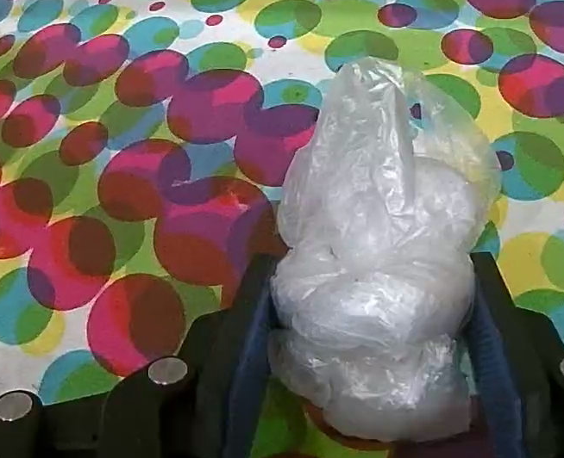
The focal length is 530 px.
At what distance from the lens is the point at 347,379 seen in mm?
95

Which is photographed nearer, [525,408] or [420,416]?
[525,408]

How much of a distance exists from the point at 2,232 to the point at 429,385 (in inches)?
5.27

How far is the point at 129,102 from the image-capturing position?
0.173m

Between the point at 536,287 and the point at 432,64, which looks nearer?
the point at 536,287

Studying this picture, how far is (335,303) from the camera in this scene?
9.6 centimetres

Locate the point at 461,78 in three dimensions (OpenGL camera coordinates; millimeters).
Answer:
(57, 48, -158)

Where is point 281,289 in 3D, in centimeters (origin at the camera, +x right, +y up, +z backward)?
(0.0, -1.2, -10.4)

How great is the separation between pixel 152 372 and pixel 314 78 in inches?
4.49

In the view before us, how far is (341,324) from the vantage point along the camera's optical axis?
3.72 inches

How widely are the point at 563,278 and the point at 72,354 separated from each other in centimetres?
12.8

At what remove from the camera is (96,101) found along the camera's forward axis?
176 mm

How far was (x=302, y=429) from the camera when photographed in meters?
0.115

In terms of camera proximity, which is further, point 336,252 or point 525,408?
point 336,252

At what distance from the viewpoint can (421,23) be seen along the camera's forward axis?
173mm

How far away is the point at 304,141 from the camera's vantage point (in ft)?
0.505

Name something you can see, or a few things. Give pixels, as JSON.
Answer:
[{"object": "crumpled clear plastic bag", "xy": [383, 231]}]

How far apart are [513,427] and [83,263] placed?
0.118 meters
